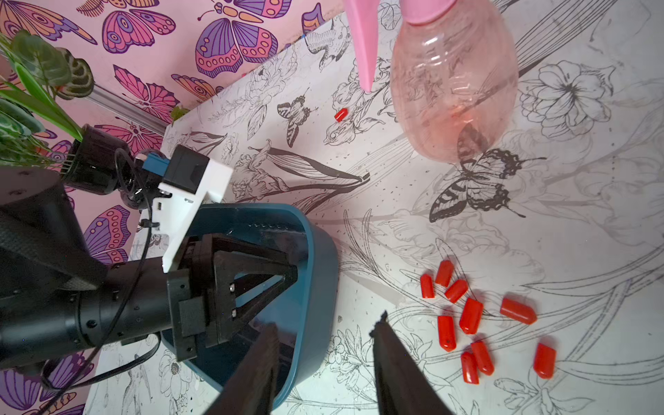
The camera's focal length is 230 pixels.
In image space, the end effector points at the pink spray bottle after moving up.
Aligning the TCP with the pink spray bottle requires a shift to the right.
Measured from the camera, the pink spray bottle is 15 centimeters away.
